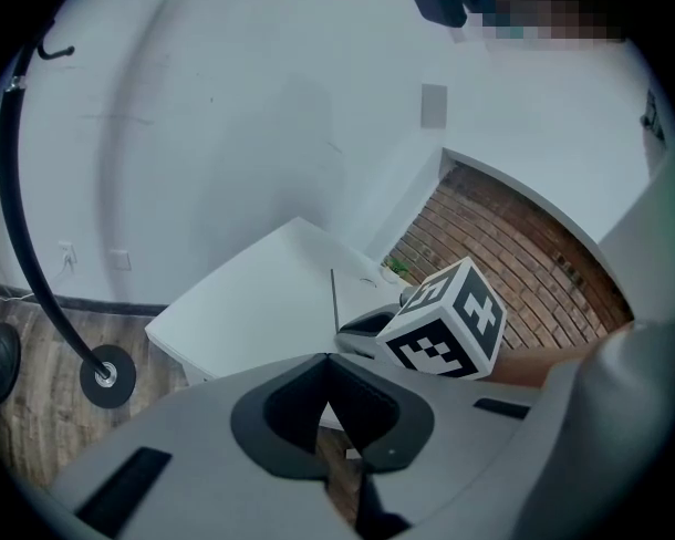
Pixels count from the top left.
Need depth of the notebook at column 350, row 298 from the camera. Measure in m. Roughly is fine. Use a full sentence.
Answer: The range from the camera to the notebook at column 350, row 298 is 0.36 m.
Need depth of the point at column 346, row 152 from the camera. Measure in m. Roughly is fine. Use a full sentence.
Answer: The range from the camera to the point at column 346, row 152 is 0.63 m.
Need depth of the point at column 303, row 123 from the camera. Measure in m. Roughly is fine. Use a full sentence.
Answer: The range from the camera to the point at column 303, row 123 is 0.47 m.
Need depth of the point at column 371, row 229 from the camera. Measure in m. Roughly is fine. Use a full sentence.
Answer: The range from the camera to the point at column 371, row 229 is 0.88 m.
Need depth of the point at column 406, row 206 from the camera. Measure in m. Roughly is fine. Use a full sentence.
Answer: The range from the camera to the point at column 406, row 206 is 0.83 m.
